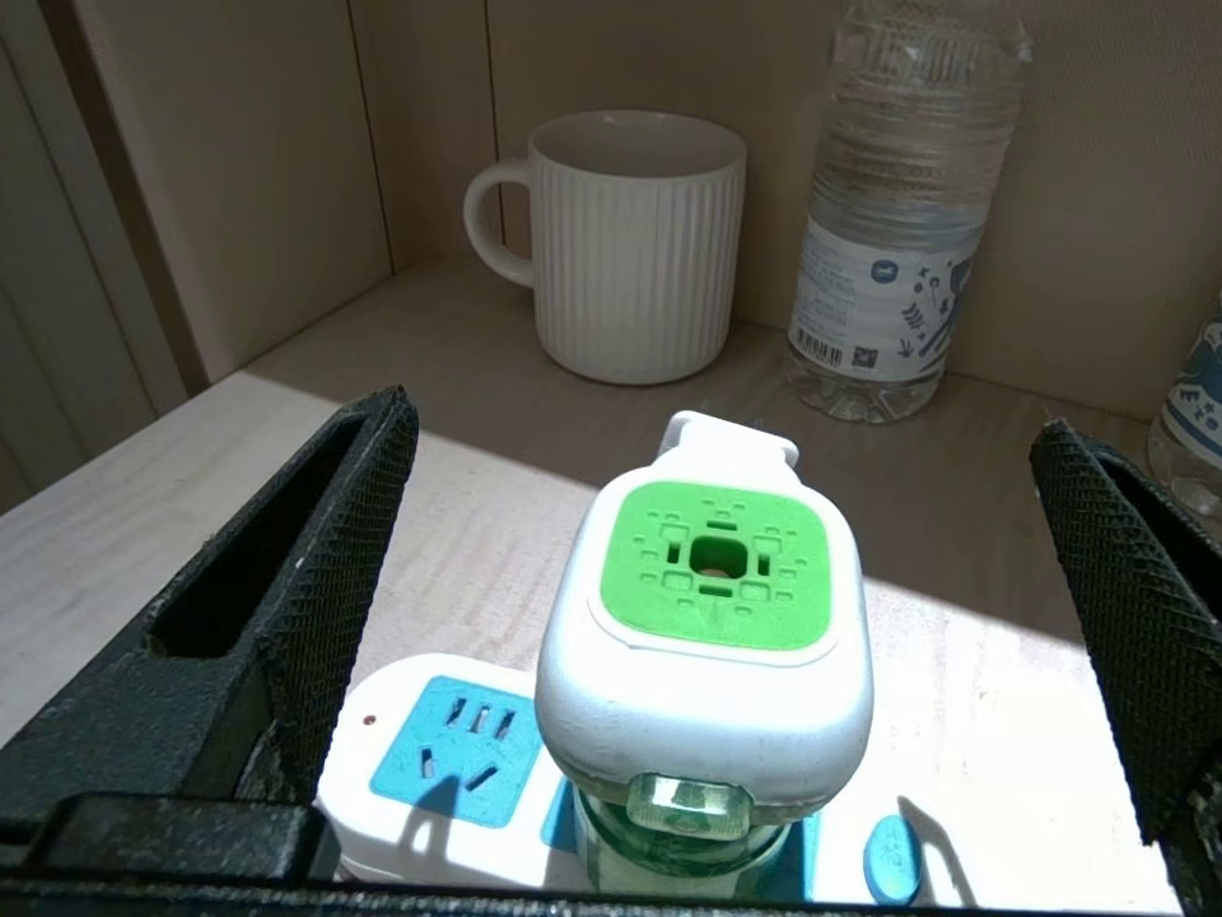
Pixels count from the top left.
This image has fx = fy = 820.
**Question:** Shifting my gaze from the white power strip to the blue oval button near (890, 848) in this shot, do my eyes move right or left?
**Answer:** right

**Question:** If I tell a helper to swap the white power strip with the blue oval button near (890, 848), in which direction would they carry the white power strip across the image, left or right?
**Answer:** right

